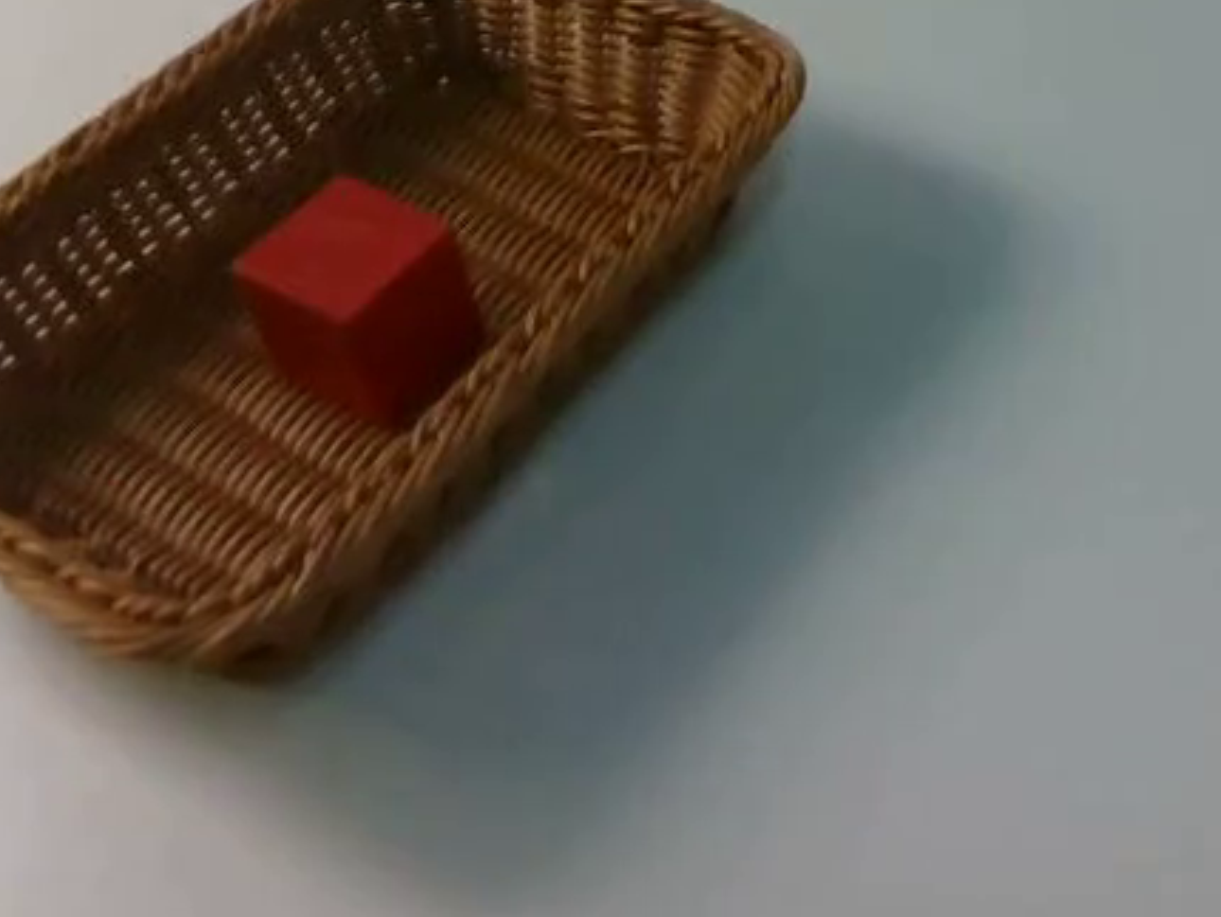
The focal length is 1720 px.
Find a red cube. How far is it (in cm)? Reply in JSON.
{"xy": [356, 290], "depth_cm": 53.2}
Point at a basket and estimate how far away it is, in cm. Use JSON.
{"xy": [97, 435], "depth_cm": 56.4}
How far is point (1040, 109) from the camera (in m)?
0.661
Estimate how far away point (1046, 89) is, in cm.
66.9
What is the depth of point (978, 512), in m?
0.527
